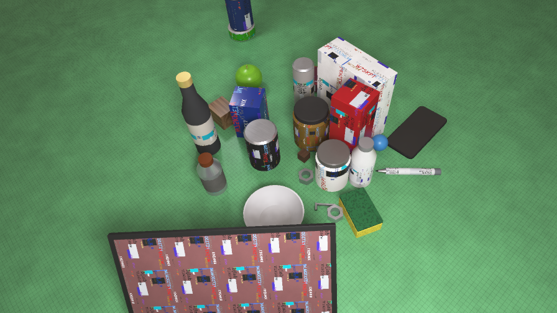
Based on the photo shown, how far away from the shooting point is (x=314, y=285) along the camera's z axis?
2.014ft

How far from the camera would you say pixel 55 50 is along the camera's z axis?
47.99 inches

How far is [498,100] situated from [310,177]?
53.7 centimetres

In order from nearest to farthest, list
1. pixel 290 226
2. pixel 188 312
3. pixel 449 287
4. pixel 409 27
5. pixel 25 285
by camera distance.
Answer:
1. pixel 290 226
2. pixel 188 312
3. pixel 449 287
4. pixel 25 285
5. pixel 409 27

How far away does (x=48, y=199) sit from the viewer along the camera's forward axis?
2.880 ft

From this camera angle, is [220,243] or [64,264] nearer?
[220,243]

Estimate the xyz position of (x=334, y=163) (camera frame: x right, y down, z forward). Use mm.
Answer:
(113, 14, 748)

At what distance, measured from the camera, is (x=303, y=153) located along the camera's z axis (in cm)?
87.4

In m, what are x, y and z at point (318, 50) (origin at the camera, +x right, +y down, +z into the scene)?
(0.089, -0.234, 0.825)

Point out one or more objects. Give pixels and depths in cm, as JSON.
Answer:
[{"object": "block", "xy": [221, 112], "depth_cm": 93.2}, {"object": "box", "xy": [247, 107], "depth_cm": 84.5}, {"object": "can", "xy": [262, 144], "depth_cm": 79.1}, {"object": "ball", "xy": [380, 142], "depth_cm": 85.9}]

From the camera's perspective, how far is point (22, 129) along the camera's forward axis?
1.02 m

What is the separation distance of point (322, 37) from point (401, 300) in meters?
0.79

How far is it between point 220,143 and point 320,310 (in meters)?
0.47

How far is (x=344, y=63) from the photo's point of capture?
2.598ft

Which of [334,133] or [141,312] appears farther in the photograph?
[334,133]

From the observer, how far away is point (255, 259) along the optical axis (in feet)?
1.96

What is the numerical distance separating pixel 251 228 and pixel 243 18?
2.451 feet

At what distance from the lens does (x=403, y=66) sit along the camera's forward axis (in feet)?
3.46
